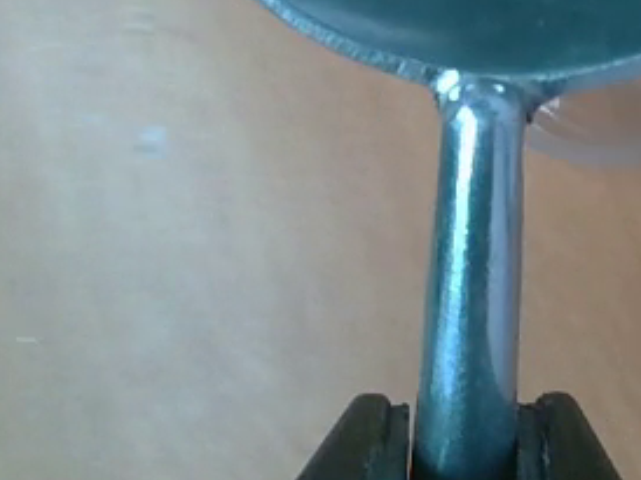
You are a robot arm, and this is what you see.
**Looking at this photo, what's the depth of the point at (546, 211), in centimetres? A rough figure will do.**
25 cm.

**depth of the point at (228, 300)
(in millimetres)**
280 mm.

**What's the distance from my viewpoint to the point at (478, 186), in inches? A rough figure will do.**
3 in.

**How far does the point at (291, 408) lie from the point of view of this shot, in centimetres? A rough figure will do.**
28 cm.

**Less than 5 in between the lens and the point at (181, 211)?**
No.

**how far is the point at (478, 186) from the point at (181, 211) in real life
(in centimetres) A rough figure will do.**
22 cm.

